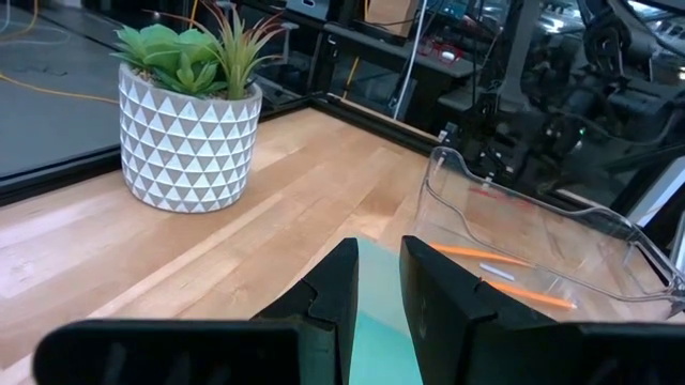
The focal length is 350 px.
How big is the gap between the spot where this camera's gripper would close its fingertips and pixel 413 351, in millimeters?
217

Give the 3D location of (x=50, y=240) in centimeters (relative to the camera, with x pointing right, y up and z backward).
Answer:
(-23.9, -3.6, -27.8)

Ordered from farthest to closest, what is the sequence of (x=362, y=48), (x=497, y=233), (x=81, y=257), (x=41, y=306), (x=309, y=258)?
(x=362, y=48)
(x=497, y=233)
(x=309, y=258)
(x=81, y=257)
(x=41, y=306)

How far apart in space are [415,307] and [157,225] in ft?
1.024

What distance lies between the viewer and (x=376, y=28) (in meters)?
1.127

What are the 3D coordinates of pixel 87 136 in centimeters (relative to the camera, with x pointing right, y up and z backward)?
(-142.2, 32.8, -188.6)

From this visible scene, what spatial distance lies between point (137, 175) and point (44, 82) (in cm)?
269.5

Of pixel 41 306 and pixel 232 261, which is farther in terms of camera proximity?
pixel 232 261

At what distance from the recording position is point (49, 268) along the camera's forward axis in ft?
0.839

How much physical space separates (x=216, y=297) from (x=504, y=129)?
56.3 cm

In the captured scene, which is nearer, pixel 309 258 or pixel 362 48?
pixel 309 258

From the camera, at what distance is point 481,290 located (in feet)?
0.230

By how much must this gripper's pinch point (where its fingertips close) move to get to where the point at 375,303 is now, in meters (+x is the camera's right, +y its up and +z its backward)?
(0.018, -0.082, -0.215)

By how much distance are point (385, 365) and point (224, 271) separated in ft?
0.517

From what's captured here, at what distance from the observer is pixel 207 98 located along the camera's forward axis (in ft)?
1.025

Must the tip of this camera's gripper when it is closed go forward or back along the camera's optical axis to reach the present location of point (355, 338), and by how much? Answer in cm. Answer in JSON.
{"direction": "forward", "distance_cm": 17.5}

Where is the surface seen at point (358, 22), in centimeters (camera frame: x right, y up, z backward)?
(4.1, 57.2, -114.0)

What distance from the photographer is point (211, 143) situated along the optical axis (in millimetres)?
319

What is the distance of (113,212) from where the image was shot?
0.324 metres

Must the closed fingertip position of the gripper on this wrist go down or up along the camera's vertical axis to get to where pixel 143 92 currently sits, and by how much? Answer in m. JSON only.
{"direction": "up", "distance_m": 0.106}

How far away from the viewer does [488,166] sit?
2.228 feet

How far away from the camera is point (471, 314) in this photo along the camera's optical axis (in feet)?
0.198

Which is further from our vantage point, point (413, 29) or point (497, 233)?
point (413, 29)

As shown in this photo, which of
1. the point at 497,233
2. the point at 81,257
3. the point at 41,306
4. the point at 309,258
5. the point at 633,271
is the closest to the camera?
the point at 41,306

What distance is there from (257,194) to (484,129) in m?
0.456

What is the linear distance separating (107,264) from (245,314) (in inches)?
4.64

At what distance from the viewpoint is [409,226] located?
1.514 ft
